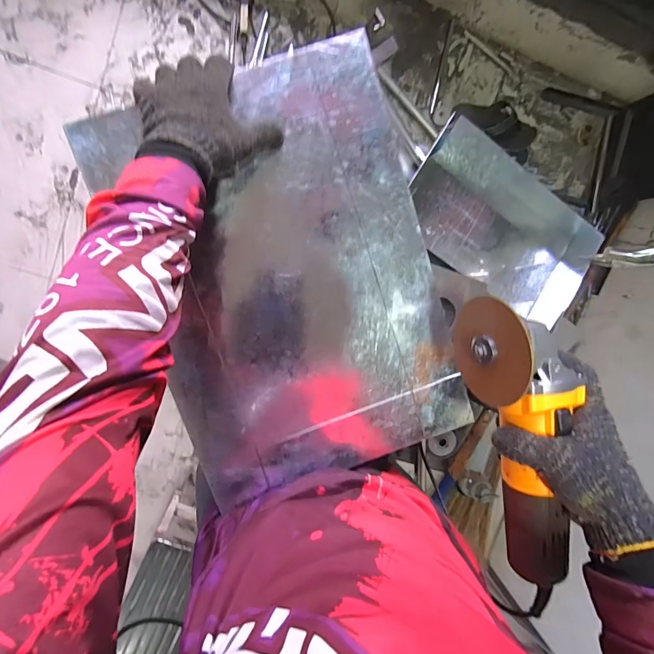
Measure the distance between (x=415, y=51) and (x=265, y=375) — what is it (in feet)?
4.10

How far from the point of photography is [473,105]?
4.170 ft

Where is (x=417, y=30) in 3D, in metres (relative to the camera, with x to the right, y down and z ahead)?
(0.282, -0.939, 1.178)

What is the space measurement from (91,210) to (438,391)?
43.5cm

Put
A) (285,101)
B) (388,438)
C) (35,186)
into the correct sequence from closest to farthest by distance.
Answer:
(285,101), (388,438), (35,186)

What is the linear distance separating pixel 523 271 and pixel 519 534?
582 millimetres

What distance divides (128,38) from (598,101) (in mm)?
1555

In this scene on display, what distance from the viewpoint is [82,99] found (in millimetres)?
1028

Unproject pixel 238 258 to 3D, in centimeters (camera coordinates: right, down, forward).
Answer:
(-10.9, -8.3, 44.0)

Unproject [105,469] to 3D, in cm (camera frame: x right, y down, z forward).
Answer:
(-11.9, 7.6, 19.1)

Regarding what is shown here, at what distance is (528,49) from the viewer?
1229 millimetres

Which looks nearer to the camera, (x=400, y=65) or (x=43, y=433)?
(x=43, y=433)

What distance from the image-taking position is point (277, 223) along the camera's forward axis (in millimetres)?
442

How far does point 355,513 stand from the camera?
0.36m

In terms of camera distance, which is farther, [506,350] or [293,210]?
[293,210]

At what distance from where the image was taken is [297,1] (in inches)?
43.60

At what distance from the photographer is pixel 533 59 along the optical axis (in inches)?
49.58

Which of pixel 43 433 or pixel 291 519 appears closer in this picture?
pixel 43 433

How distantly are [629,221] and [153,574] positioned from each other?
182.4 centimetres

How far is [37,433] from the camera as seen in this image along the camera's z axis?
180 mm

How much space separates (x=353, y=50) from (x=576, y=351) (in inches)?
53.18

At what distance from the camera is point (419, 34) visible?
1183 millimetres

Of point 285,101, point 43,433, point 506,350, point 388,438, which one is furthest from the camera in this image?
point 388,438
